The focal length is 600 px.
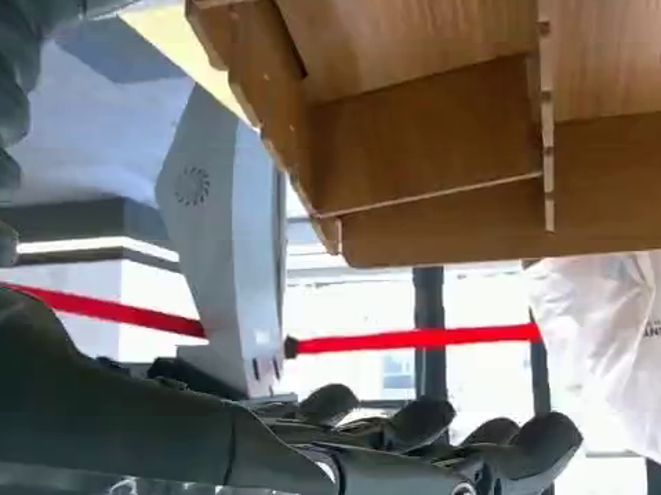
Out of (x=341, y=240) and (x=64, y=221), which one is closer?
(x=341, y=240)

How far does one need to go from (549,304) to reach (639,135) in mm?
710

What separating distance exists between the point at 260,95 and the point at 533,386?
11.049 feet

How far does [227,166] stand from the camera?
1398 mm

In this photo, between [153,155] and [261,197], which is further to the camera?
[153,155]

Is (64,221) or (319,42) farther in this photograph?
(64,221)

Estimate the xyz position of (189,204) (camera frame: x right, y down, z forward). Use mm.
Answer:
(-308, -93, 1405)

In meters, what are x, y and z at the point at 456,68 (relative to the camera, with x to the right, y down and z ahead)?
(0.051, -0.073, 0.242)

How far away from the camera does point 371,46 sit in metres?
0.241

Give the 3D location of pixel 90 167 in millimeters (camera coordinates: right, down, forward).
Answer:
(-1030, -343, 2805)

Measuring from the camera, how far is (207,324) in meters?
1.325

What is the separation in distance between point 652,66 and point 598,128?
1.31 inches

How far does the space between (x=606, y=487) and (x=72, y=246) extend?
2.996 m

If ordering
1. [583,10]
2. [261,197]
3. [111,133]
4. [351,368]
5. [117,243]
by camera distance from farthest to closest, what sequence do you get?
1. [351,368]
2. [117,243]
3. [111,133]
4. [261,197]
5. [583,10]

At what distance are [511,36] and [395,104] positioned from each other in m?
0.054

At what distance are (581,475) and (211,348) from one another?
2454 mm

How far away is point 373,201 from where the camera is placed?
248mm

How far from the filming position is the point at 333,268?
3967mm

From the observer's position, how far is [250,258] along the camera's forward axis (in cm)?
143.0

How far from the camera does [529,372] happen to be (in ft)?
10.773

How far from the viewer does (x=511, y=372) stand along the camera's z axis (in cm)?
331.9

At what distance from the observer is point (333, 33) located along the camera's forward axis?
0.785 feet

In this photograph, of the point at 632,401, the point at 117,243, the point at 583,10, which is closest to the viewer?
the point at 583,10
